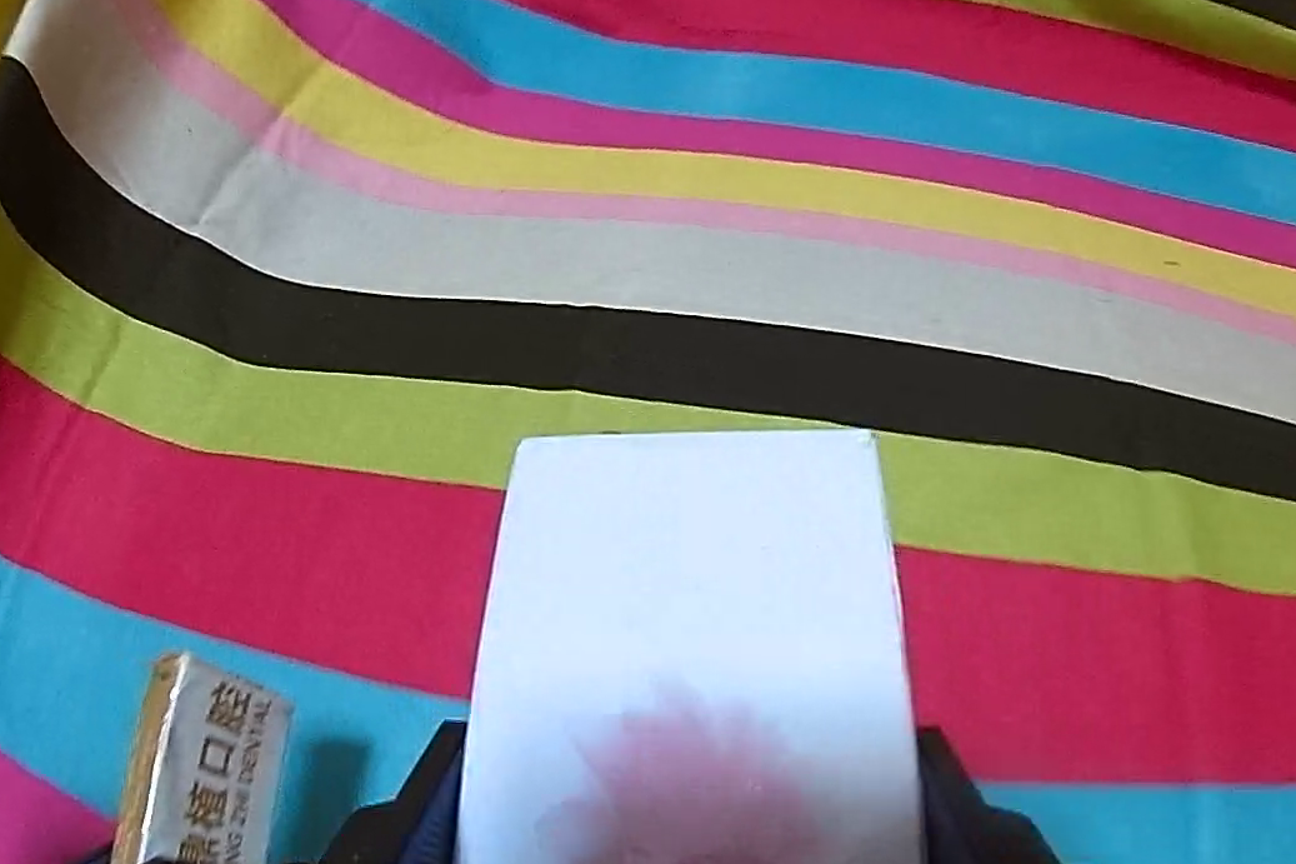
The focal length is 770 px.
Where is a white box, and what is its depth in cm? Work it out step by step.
Pixel: (691, 703)
Opposite edges: (471, 695), (910, 695)
Apparent span = 910 - 471 = 439 px
True span: about 6.1 cm
Distance = focal length * true span / apparent span = 770 * 6.1 / 439 = 10.7 cm
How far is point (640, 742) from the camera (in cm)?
10.0
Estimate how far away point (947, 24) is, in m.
0.37
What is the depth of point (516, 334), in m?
0.26
